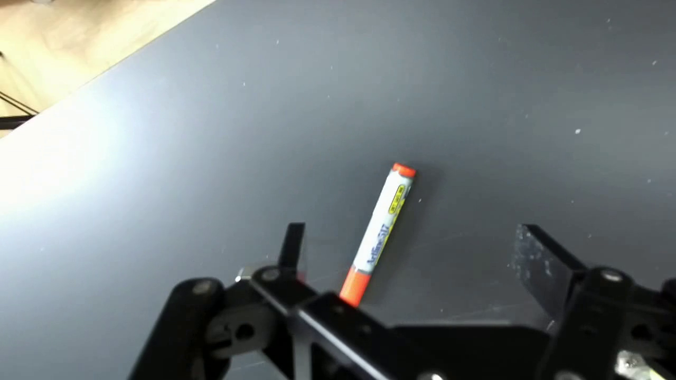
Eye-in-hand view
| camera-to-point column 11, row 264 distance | 40.3 centimetres |
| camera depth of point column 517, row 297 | 30.8 centimetres |
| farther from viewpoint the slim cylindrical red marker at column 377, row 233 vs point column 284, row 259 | the slim cylindrical red marker at column 377, row 233 |
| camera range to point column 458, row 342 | 9.0 centimetres |
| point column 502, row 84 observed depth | 28.0 centimetres |
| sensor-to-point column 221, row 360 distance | 10.9 centimetres |
